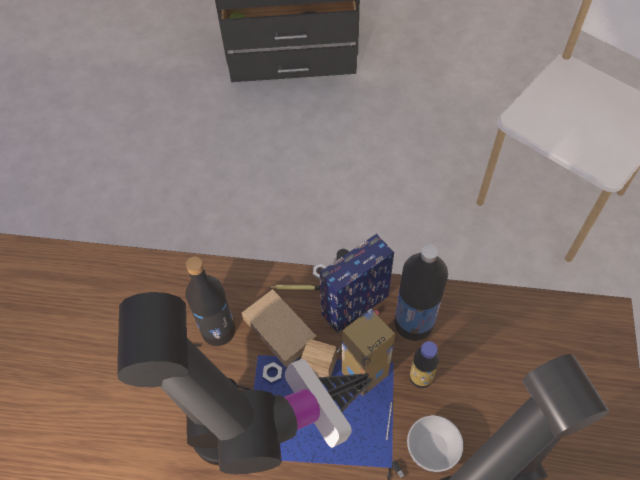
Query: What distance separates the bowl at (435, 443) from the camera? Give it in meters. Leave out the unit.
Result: 1.37
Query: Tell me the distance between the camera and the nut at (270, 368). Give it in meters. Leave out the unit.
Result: 1.45
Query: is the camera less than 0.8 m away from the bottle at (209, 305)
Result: No
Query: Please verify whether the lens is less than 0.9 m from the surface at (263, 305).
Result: No
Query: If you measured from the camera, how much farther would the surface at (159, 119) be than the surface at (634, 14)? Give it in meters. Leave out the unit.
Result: 0.78
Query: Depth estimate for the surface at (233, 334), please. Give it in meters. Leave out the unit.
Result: 1.50
